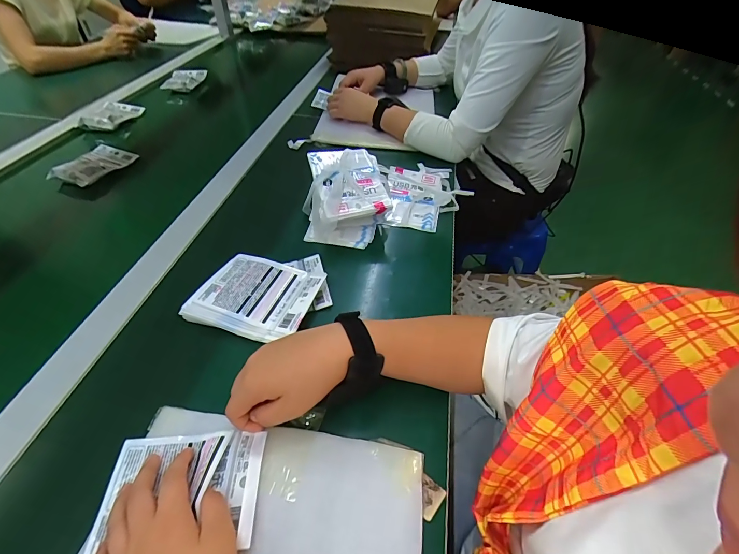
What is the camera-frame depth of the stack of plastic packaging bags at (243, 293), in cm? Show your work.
Edge pixels: (179, 314), (325, 274)
True size across the view ~ 19.8 cm
Size in the image = sqrt((325 - 179)**2 + (314 - 274)**2) = 151 px
Focal length ~ 360 px
Distance from the camera = focal length * true size / size in the image = 360 * 19.8 / 151 = 47.2 cm
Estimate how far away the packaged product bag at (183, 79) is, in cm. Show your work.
Edge pixels: (160, 87), (207, 71)
True size across the view ~ 14.2 cm
Size in the image = sqrt((207 - 160)**2 + (87 - 71)**2) = 50 px
Distance from the camera = focal length * true size / size in the image = 360 * 14.2 / 50 = 102.2 cm
